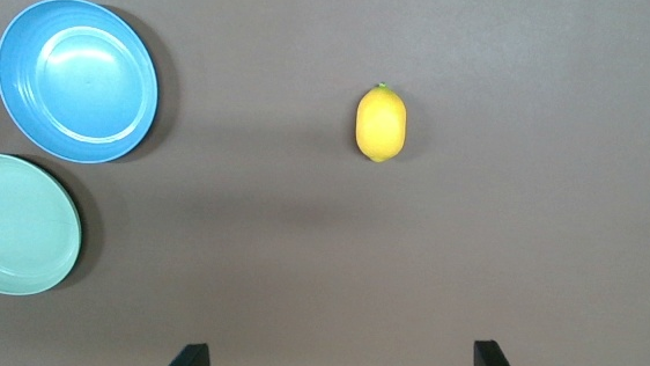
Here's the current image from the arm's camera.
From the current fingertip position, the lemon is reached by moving 2.5 cm right, 10.3 cm up and 35.9 cm forward.
